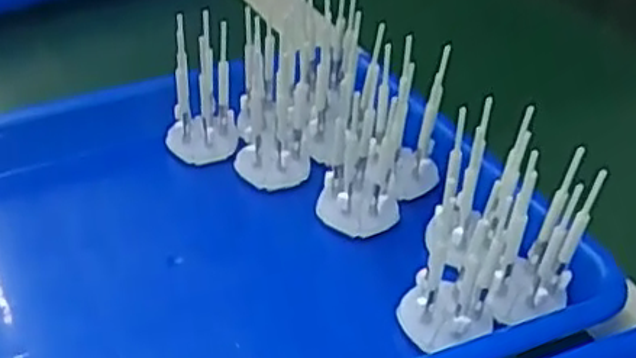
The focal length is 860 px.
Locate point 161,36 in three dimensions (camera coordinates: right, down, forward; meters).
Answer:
(-0.121, -0.109, 0.658)

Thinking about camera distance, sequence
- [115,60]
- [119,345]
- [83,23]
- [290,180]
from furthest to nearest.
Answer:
[115,60] > [83,23] > [290,180] > [119,345]

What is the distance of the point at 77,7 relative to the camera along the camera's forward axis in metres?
0.596

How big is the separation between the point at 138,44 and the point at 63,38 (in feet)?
0.200

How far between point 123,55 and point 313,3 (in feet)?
0.740

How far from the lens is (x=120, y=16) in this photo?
604mm

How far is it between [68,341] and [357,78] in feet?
0.660

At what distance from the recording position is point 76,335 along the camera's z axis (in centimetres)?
36.4

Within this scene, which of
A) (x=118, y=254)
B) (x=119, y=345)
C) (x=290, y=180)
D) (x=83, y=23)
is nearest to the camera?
(x=119, y=345)

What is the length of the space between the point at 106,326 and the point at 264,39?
0.582ft

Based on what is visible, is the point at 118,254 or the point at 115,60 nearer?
the point at 118,254

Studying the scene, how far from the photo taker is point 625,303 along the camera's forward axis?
37.3cm

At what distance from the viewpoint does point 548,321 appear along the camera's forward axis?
0.357m

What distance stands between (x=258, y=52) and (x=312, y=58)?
2.8cm

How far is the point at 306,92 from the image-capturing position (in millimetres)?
465

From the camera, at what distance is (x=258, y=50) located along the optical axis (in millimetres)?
455

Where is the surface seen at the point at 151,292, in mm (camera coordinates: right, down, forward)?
(-76, 51, 384)

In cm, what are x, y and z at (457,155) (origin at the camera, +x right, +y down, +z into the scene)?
(6.0, -1.0, 39.4)

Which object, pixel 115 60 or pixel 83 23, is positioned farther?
pixel 115 60

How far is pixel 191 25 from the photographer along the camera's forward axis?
1.445ft

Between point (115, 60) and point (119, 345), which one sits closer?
point (119, 345)

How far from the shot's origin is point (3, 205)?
0.457 m

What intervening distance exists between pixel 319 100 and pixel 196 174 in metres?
0.078
